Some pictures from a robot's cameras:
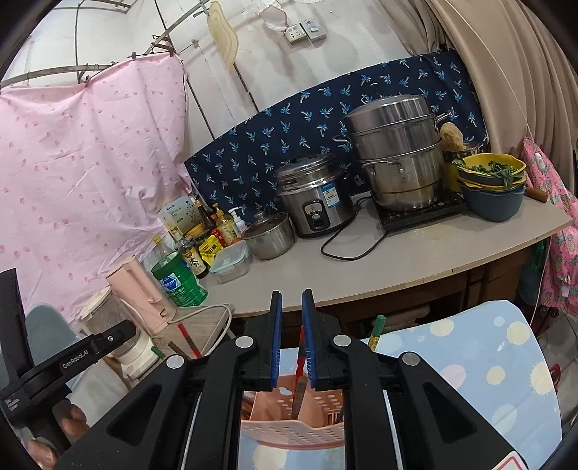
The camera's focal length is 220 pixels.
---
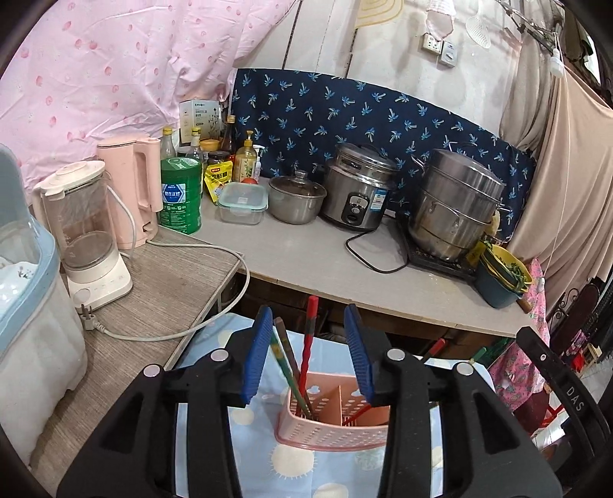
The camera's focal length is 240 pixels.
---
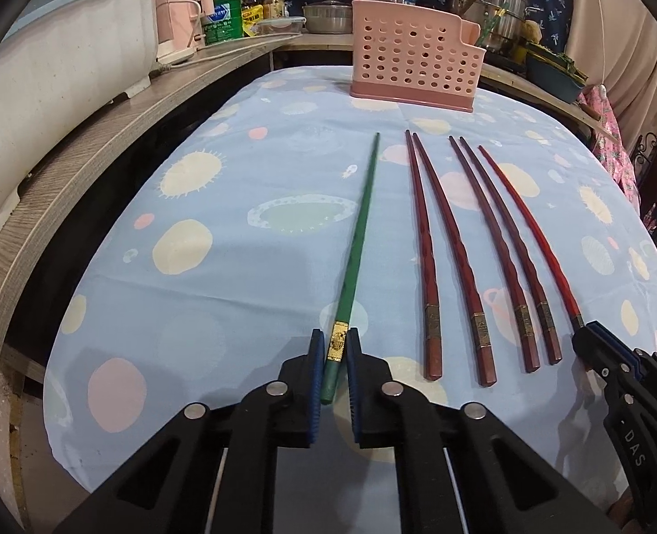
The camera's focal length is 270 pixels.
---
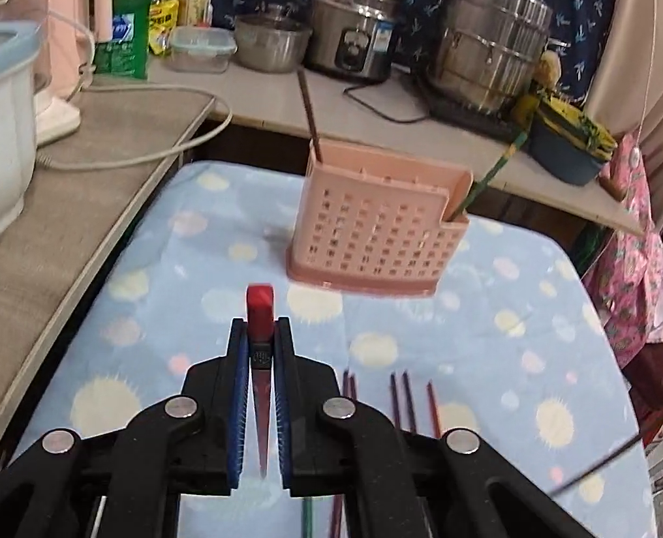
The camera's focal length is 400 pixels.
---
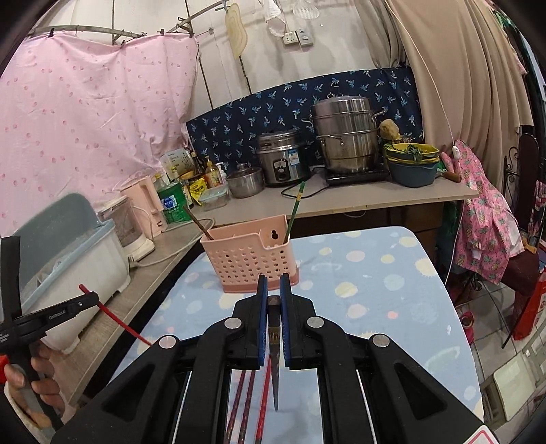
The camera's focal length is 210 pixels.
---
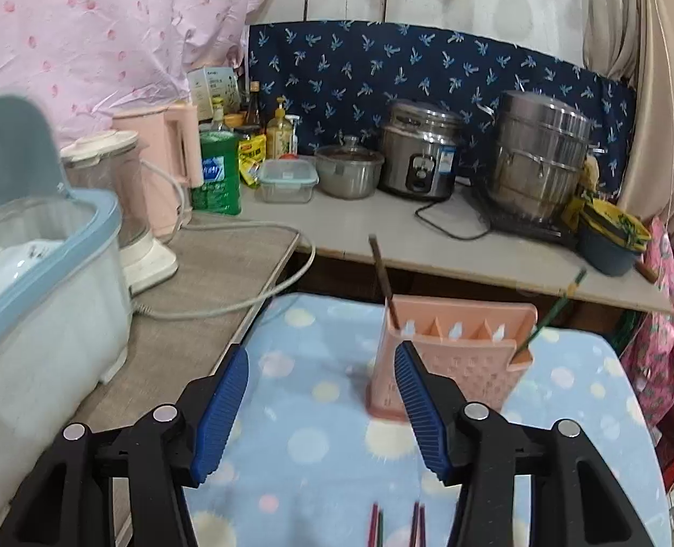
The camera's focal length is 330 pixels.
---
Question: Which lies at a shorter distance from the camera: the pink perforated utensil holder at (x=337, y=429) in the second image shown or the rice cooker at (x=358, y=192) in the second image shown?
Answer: pink perforated utensil holder

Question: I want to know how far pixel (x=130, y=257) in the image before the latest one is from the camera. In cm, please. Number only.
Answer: 58.0

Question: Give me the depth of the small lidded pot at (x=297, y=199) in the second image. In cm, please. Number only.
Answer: 69.6

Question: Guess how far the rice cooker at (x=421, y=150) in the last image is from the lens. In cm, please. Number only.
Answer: 79.8

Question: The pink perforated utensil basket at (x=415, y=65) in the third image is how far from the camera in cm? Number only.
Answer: 26.8

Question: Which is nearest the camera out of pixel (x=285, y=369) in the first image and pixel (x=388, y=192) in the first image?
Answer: pixel (x=285, y=369) in the first image

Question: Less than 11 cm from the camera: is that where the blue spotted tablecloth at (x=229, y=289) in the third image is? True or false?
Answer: false

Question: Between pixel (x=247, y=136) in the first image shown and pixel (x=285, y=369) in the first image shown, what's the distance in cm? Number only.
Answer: 92.3

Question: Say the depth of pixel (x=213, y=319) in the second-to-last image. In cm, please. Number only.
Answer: 41.9

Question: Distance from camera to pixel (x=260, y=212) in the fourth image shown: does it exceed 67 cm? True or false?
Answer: false

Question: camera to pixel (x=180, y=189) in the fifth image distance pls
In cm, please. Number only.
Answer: 87.2

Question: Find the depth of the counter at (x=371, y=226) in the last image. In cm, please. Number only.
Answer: 74.0

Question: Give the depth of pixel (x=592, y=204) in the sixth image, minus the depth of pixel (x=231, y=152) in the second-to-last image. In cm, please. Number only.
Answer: -59.7

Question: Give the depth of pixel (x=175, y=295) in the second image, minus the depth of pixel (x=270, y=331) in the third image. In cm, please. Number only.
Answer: 24.0

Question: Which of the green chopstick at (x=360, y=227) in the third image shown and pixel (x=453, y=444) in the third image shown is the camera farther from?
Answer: green chopstick at (x=360, y=227) in the third image shown

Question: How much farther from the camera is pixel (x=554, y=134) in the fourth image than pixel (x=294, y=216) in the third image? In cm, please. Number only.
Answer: 61.8

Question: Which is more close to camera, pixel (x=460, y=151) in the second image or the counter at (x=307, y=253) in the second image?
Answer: counter at (x=307, y=253) in the second image

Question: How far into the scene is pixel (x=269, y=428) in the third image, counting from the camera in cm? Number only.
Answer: 6.2

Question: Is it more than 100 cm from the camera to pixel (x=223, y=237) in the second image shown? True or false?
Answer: false

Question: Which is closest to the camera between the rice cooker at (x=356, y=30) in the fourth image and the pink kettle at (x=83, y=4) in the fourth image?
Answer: pink kettle

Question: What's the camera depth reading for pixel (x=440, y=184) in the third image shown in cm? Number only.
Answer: 19.6

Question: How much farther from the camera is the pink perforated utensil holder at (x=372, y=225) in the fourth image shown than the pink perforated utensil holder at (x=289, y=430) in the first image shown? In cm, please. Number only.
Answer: 20.9

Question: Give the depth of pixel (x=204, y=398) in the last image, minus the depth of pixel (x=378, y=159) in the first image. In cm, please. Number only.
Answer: -45.7

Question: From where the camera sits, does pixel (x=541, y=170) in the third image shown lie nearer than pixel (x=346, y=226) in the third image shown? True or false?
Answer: false

